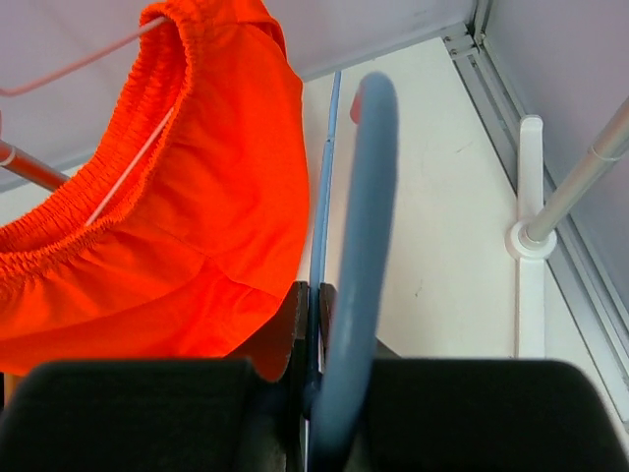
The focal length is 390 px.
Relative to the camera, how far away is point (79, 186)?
345 mm

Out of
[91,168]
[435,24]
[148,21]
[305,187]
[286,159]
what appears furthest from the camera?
[435,24]

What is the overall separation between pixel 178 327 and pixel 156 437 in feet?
1.772

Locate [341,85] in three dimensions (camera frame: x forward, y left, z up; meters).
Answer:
(0.666, -0.040, 0.269)

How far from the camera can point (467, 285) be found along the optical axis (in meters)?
0.528

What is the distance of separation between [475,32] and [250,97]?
1.570 ft

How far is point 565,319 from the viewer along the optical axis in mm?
489

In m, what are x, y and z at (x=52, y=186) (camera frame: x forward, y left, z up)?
(0.379, 0.264, 0.054)

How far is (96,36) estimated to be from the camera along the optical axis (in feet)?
1.742

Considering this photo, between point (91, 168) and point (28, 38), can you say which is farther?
point (28, 38)

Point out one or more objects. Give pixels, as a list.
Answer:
- light blue plastic hanger (364,226)

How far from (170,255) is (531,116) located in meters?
0.528

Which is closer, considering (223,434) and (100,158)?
(223,434)

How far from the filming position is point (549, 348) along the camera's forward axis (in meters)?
0.477

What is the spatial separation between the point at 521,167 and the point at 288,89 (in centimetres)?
35.0

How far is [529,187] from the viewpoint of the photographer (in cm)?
53.0

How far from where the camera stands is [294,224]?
0.539 metres

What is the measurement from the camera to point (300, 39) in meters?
0.621
